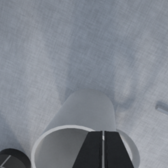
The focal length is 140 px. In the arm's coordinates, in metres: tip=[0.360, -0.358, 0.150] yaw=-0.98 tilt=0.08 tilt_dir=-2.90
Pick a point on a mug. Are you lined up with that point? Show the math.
Mug: at (69, 141)
Spot straight below the gripper: (106, 77)
Gap right in the picture ≈ -0.052 m
Gap up in the picture ≈ -0.090 m
Picture right, in the arm's axes = (cos(yaw), sin(yaw)) = (cos(-0.98), sin(-0.98)) = (0.557, -0.830)
Picture up, in the arm's axes = (-sin(yaw), cos(yaw)) = (0.830, 0.557)
Move = gap right · picture right + gap up · picture up = -0.052 · (0.557, -0.830) + (-0.090) · (0.830, 0.557) = (-0.104, -0.007) m
Target = tip + move = (0.360, -0.358) + (-0.104, -0.007) = (0.256, -0.365) m
Distance to move = √((-0.104)² + (-0.007)²) = 0.104 m
Lined up (within 0.02 m)? 0.104 ≥ 0.02, so no
